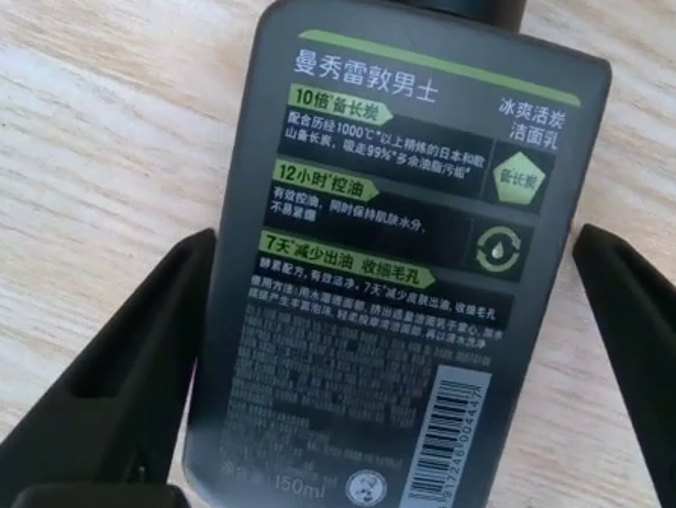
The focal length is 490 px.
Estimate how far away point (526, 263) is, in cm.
8.9
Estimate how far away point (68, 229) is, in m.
0.134
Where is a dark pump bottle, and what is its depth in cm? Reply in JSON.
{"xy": [420, 114], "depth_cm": 8.4}
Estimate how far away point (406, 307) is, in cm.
9.0
